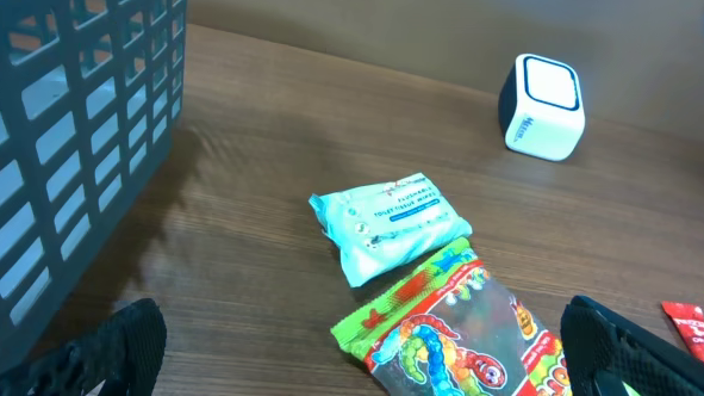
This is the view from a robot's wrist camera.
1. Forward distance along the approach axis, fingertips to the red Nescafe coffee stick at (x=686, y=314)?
17.9 centimetres
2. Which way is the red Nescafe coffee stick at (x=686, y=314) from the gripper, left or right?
right
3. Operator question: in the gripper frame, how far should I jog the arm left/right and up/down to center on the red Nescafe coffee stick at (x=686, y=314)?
right by 28.0 centimetres / down by 17.8 centimetres
